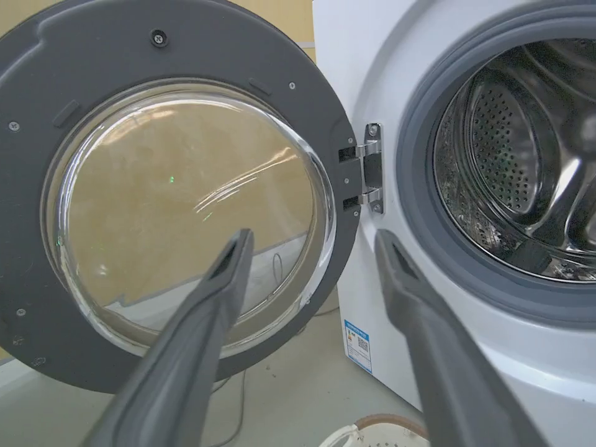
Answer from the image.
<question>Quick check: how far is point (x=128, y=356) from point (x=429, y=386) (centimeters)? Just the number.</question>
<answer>38.7</answer>
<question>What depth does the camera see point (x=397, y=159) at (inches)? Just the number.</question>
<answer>16.8</answer>
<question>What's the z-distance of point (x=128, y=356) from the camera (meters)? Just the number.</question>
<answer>0.358</answer>
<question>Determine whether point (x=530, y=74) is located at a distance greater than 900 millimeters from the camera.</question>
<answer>Nope</answer>
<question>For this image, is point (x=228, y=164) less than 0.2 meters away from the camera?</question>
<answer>Nope</answer>
